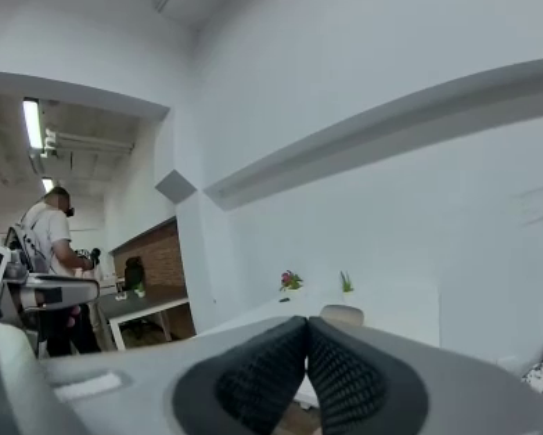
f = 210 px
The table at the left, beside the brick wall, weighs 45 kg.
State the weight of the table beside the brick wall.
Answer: The table beside the brick wall weighs 45 kg.
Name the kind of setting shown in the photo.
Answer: An indoor room with white walls
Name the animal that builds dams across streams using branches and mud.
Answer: The beaver
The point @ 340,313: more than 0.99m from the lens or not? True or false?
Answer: False
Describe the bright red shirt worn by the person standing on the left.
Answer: The shirt worn by the person on the left is white, not red.
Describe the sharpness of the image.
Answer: Rather soft and slightly blurry
